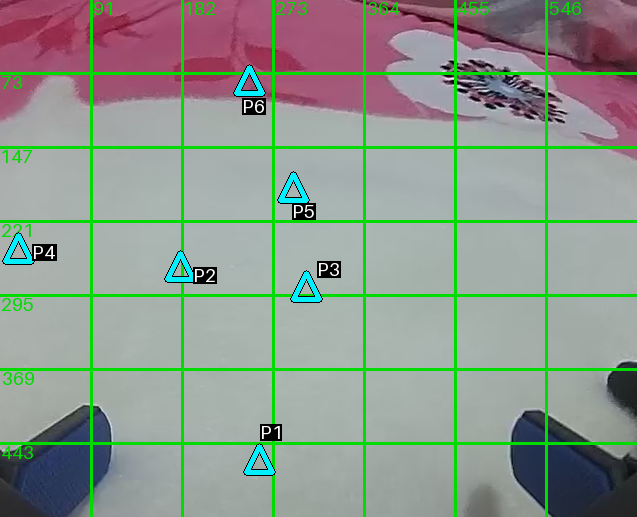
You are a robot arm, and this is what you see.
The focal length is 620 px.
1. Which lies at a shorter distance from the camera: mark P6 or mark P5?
mark P5
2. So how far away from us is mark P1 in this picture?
154 millimeters
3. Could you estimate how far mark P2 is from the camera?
205 millimeters
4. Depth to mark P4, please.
189 millimeters
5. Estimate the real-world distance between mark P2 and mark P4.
56 millimeters
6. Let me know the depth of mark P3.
213 millimeters
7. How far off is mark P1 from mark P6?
326 millimeters
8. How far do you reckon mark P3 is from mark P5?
62 millimeters
